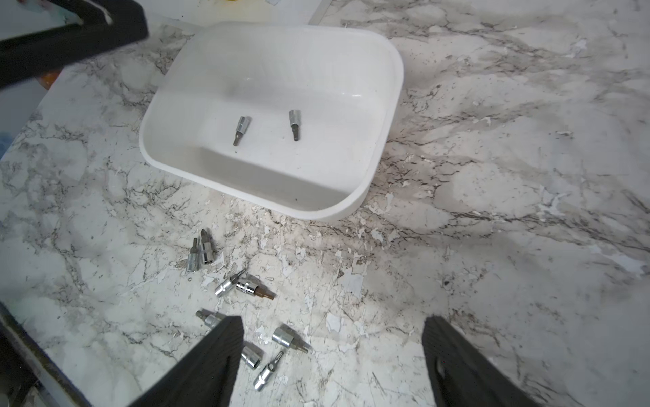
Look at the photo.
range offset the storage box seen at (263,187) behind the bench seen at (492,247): 0.06 m
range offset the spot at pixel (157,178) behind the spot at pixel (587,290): 0.13 m
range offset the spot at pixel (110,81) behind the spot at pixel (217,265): 0.13 m
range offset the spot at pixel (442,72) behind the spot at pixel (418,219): 0.03 m
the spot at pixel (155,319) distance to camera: 0.24 m
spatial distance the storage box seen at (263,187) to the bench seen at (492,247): 0.22 m
